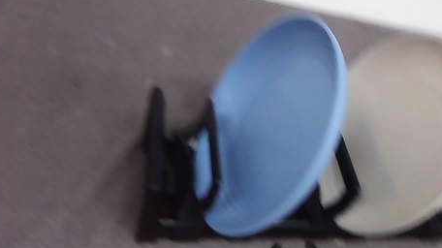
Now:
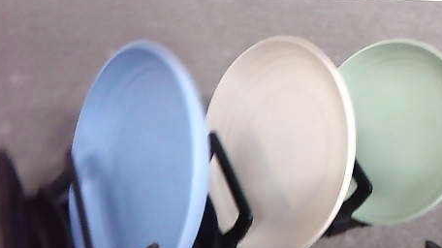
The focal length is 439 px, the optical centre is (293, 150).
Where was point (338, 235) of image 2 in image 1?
[431, 239]
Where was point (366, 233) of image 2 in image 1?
out of view
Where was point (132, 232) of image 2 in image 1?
[247, 185]
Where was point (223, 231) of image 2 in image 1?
[323, 205]
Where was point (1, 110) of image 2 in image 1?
[151, 71]
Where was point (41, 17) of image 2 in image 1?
[192, 8]
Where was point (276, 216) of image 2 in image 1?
[378, 199]
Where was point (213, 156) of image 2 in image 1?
hidden
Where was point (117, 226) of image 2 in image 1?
[234, 175]
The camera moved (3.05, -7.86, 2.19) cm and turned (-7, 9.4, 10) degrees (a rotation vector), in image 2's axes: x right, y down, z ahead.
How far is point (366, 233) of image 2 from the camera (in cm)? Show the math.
In image 1: out of view, so can't triangulate
Estimated depth ≈ 52.2 cm
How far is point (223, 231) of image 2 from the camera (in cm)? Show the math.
In image 1: (323, 205)
Lens distortion: small
Without the rotation = (323, 205) rotated by (7, -9.4, -10) degrees = (256, 152)
Disparity in y = 152 − 231 = -79 px
Pixels from centre = 152 − 150 = 2 px
Depth = (focal length × move down − pixels from centre × move ahead) ÷ disparity = (439 × (-7.86) − 2 × 2.19) ÷ (-79) = (-3450.54 − 4.38) ÷ (-79) = -3454.92 ÷ (-79) = 43.7 cm
